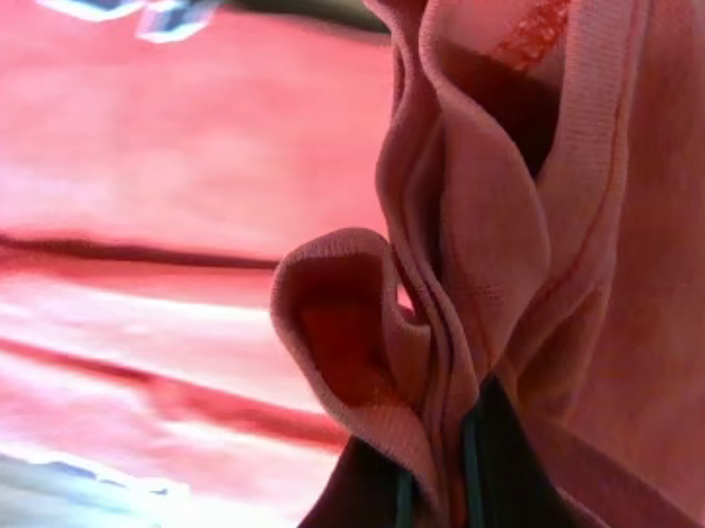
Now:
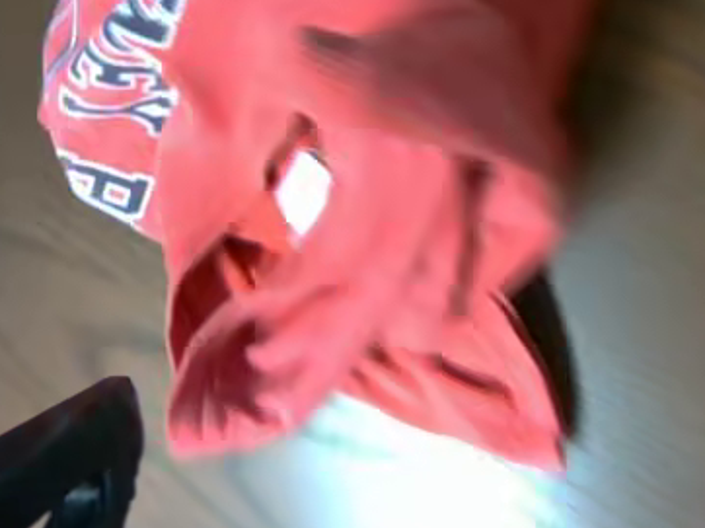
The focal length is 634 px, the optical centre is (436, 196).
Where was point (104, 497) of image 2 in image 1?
on the gripper
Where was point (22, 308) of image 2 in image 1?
out of view
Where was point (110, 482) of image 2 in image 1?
on the gripper
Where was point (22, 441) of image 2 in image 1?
on the gripper
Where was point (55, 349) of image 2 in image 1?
out of view
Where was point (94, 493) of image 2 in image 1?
on the gripper
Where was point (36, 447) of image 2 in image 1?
on the gripper
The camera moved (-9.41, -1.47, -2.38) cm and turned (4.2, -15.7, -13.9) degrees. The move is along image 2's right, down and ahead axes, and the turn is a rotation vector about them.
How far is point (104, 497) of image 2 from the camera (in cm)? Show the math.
In image 1: it moves with the camera, so can't triangulate
Depth ≈ 8.6 cm
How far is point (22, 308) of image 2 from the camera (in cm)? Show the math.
In image 1: out of view, so can't triangulate
Depth ≈ 33.9 cm
